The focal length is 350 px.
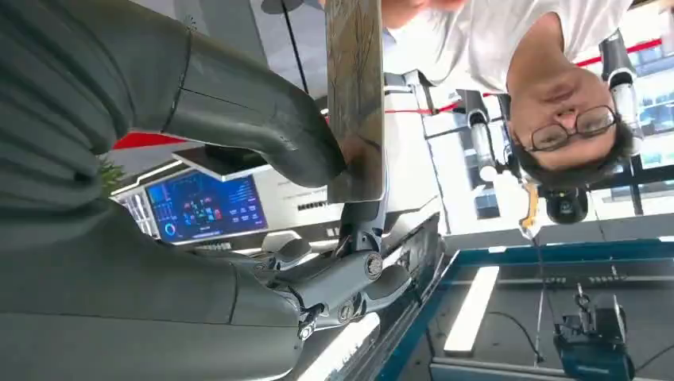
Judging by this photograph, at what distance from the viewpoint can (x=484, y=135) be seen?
1.754 m

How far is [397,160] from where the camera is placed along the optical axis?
5.880 meters
